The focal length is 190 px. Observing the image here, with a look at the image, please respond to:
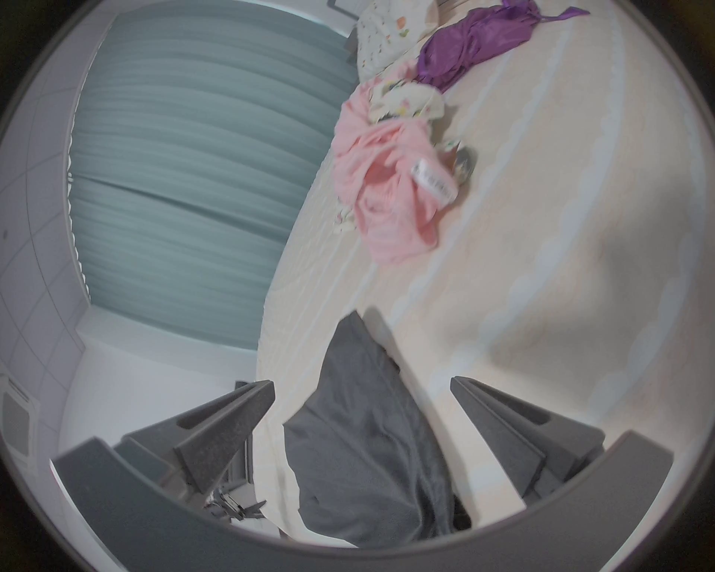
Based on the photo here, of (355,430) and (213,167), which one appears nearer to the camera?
(355,430)

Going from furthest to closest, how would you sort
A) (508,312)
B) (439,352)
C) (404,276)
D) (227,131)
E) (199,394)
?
(199,394) → (227,131) → (404,276) → (439,352) → (508,312)

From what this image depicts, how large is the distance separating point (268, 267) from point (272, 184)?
753 millimetres

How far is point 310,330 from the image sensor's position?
1.310 ft

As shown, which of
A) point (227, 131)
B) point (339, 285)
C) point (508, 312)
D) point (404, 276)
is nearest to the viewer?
point (508, 312)

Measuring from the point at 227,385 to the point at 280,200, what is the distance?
84.54 inches

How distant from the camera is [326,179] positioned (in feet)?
2.316

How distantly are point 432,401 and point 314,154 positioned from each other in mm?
1558

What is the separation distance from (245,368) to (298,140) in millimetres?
2520

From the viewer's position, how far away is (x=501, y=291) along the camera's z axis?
0.109m

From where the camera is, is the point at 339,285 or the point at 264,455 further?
the point at 264,455

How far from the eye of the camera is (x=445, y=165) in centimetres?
14.8

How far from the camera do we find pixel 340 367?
8.50 inches

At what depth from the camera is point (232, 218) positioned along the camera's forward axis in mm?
1339

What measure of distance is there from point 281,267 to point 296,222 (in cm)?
28.7

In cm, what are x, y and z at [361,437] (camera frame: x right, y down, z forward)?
(0.4, 14.5, 15.8)

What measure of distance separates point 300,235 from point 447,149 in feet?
2.577

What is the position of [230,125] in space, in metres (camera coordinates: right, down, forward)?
(-0.864, -1.099, 0.924)

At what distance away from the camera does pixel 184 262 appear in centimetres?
142.0

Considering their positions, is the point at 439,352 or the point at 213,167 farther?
the point at 213,167

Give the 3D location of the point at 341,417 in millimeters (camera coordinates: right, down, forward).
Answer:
(-18, 148, 193)

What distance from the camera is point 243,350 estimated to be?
2302 millimetres

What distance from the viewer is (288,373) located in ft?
1.542
